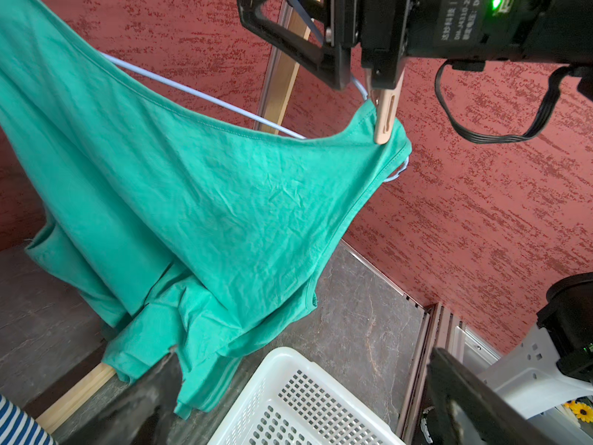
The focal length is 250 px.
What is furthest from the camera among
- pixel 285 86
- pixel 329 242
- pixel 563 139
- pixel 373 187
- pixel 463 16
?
pixel 563 139

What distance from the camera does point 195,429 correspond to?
369mm

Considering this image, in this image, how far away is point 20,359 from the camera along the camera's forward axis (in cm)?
35.8

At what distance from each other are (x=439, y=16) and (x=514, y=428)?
15.6 cm

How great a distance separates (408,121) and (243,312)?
0.519 m

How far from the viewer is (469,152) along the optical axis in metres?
0.522

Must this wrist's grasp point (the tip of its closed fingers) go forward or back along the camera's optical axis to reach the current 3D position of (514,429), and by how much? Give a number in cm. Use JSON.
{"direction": "back", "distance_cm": 3.7}

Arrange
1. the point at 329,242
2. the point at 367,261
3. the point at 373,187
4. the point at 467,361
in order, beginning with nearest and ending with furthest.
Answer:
1. the point at 373,187
2. the point at 329,242
3. the point at 467,361
4. the point at 367,261

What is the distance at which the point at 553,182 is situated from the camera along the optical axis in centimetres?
46.4

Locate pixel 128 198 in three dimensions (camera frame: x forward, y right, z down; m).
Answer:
(0.289, -0.189, -0.026)

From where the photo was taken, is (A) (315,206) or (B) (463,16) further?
(A) (315,206)

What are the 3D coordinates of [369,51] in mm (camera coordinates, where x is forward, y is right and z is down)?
(127, 38, -82)

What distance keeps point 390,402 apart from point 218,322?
38.2cm

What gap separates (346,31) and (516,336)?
2.695 ft

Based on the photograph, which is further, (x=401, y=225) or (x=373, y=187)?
(x=401, y=225)

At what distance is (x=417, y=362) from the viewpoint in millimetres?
565

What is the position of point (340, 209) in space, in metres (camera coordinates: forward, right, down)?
(0.267, 0.048, -0.013)

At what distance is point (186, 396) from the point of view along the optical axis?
14.62 inches

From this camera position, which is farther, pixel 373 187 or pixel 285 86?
pixel 285 86

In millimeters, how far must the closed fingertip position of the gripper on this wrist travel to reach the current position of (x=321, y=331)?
474

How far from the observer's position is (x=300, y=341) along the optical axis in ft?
1.664

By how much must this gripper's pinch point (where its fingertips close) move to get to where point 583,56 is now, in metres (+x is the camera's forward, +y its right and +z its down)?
(0.014, 0.129, -0.122)

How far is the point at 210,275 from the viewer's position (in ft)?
1.082

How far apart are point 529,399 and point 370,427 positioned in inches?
7.85

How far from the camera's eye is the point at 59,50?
0.697 feet

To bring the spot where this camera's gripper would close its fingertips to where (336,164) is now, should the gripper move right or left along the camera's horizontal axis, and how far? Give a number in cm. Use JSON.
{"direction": "right", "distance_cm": 3.6}

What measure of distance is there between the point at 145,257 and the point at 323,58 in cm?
31.7
